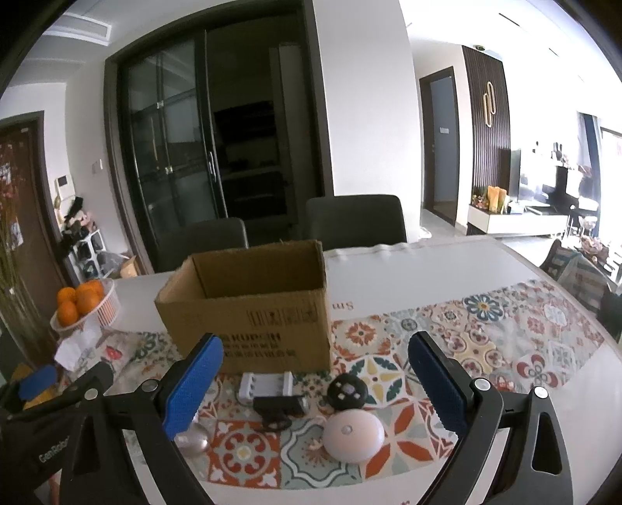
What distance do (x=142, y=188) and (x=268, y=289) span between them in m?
1.660

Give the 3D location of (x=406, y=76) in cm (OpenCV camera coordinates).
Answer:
(58.1, -120.5, 106.9)

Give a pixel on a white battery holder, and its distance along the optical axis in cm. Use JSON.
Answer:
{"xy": [265, 385], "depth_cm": 31.4}

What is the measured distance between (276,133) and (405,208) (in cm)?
104.6

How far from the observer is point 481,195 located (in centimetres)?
214.5

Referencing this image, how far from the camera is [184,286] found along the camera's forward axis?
0.352 meters

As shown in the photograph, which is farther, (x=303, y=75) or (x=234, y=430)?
(x=303, y=75)

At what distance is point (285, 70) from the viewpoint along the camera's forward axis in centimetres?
120.0

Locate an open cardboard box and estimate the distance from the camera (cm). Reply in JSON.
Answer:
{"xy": [253, 311], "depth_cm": 26.6}

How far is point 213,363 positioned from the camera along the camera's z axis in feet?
0.315

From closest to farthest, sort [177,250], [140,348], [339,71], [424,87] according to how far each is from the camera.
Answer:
[140,348]
[177,250]
[339,71]
[424,87]

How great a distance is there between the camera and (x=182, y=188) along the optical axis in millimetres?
1428

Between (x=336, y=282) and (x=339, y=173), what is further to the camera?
(x=339, y=173)

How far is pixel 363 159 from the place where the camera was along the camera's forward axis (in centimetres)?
133.6

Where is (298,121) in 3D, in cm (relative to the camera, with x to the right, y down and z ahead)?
(-10.6, -97.3, 138.1)

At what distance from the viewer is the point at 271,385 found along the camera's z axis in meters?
0.312

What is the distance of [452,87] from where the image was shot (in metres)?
2.020

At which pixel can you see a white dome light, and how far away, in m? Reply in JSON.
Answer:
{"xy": [354, 431], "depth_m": 0.216}

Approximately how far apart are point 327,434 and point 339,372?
0.116m

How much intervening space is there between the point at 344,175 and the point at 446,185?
2658 mm

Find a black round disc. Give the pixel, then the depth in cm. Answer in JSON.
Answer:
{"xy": [347, 392], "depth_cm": 27.3}
